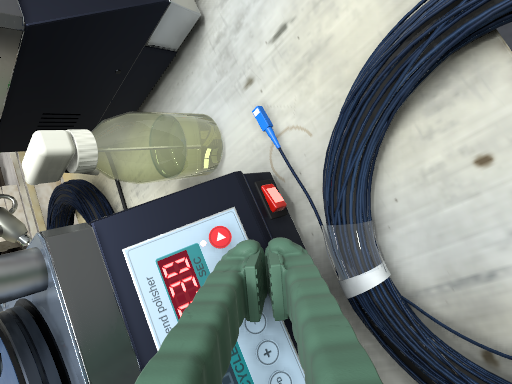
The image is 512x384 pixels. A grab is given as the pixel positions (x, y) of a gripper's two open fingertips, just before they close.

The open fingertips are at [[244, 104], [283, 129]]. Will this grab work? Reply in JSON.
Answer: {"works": false, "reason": "slips"}

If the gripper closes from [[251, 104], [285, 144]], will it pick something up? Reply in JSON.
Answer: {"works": false, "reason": "slips"}

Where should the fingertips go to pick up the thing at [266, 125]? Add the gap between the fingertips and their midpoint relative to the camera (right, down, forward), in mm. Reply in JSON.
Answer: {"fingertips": [[252, 143], [284, 101]], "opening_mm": 53, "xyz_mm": [11, -62, 317]}

